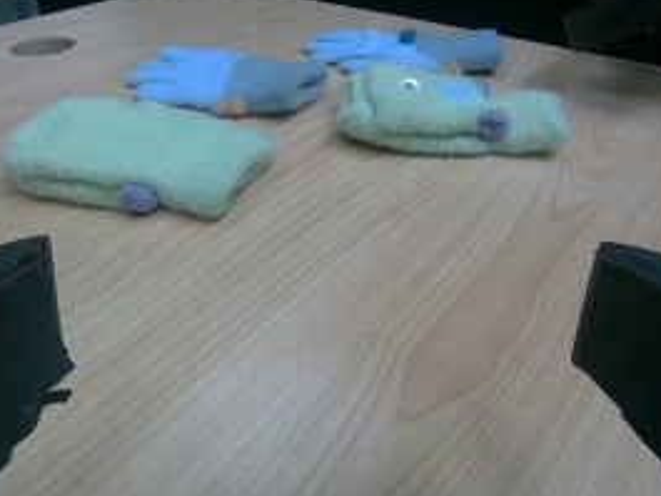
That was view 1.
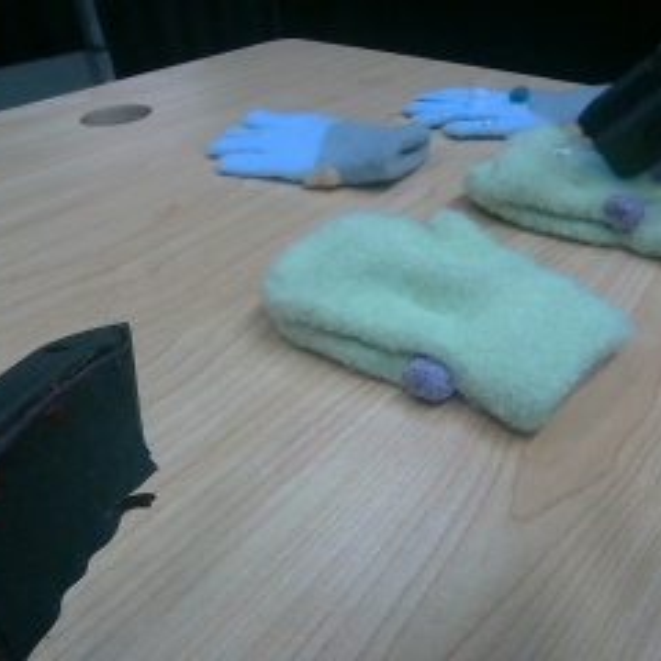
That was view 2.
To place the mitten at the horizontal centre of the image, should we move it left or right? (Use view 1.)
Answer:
right
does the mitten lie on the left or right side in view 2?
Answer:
right
